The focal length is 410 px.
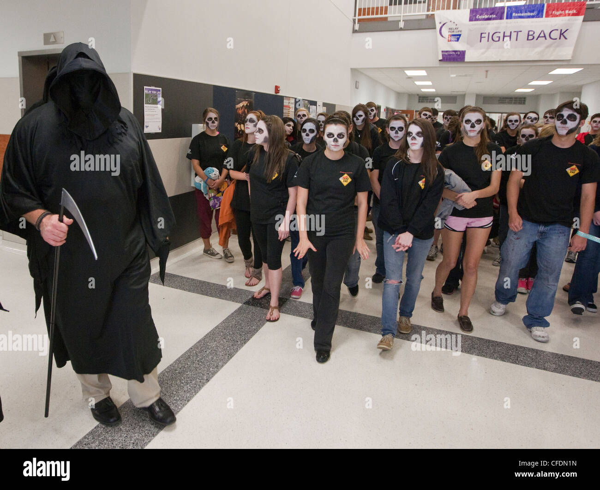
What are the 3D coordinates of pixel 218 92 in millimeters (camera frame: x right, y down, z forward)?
(-940, -1751, 4758)

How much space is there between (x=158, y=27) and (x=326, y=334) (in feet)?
10.3

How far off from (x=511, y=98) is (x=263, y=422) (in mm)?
17822

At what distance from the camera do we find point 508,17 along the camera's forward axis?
24.1ft

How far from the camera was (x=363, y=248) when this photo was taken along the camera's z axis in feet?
8.64

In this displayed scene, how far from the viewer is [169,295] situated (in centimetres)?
354

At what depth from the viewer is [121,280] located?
1836 millimetres

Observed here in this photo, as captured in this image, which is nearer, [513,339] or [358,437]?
[358,437]

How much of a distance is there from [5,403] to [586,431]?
2995 millimetres

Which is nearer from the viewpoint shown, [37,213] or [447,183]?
[37,213]

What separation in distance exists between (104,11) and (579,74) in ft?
34.2

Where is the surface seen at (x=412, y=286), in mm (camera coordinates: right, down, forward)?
(788, 292, 2895)

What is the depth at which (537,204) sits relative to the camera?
2912 millimetres

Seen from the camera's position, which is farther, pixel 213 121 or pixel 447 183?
pixel 213 121

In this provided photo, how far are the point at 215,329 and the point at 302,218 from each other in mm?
1066

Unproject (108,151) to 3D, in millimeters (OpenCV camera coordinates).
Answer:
(-789, -387, 1710)

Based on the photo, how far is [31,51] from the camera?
3912 mm

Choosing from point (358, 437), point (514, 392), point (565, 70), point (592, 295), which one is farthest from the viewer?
point (565, 70)

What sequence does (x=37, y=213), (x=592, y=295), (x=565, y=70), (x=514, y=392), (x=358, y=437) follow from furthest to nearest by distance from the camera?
(x=565, y=70), (x=592, y=295), (x=514, y=392), (x=358, y=437), (x=37, y=213)

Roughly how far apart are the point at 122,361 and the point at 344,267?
4.46ft

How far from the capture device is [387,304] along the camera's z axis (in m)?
2.77

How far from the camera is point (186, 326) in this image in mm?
3014

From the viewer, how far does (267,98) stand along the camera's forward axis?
5.89 metres
